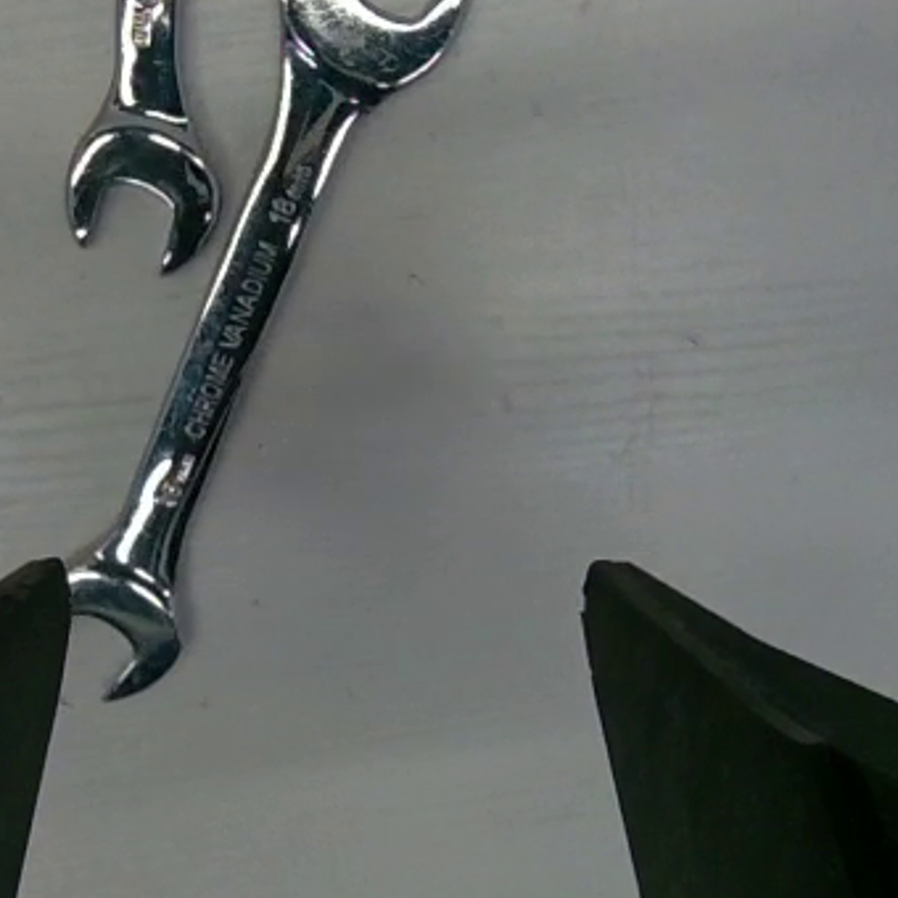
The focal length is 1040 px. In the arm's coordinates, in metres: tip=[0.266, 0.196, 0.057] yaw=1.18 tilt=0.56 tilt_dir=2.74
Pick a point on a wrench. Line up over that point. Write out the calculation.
Wrench: at (349, 56)
Going straight down, the gripper lands at: (320, 452)
Gap right in the picture ≈ 0.007 m
Gap up in the picture ≈ 0.078 m
Picture right, in the arm's axes = (cos(yaw), sin(yaw)) = (cos(1.18), sin(1.18)) = (0.381, 0.925)
Picture up, in the arm's axes = (-sin(yaw), cos(yaw)) = (-0.925, 0.381)
Move = gap right · picture right + gap up · picture up = 0.007 · (0.381, 0.925) + 0.078 · (-0.925, 0.381) = (-0.069, 0.036) m
Goal = tip + move = (0.266, 0.196) + (-0.069, 0.036) = (0.197, 0.232) m
Distance to move = √((-0.069)² + 0.036²) = 0.078 m
Lined up to begin with (within 0.02 m)? 0.078 ≥ 0.02, so no
